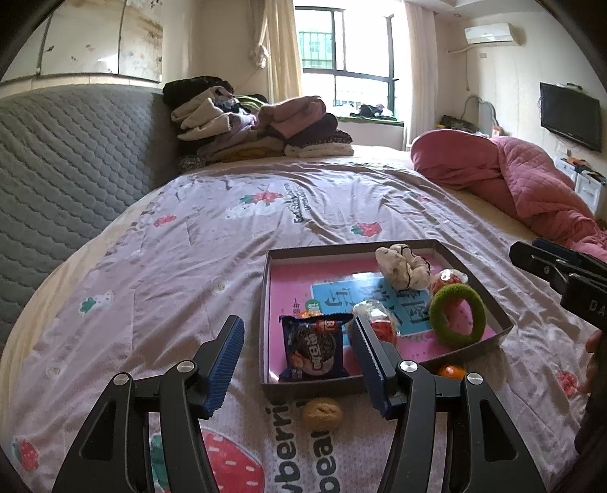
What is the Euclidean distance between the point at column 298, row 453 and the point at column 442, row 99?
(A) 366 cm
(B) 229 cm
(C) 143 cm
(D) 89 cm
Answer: (A)
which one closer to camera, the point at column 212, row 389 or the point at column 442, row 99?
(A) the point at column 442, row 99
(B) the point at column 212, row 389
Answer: (B)
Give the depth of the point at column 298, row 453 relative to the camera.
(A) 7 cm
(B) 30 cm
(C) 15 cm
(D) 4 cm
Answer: (C)
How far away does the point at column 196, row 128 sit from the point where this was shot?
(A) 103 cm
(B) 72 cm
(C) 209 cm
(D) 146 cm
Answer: (A)
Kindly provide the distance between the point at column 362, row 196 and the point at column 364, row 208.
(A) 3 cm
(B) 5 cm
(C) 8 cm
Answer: (C)
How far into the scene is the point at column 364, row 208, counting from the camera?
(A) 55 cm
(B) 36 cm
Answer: (A)
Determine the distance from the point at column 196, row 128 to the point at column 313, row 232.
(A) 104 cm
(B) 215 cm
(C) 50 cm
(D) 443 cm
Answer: (A)
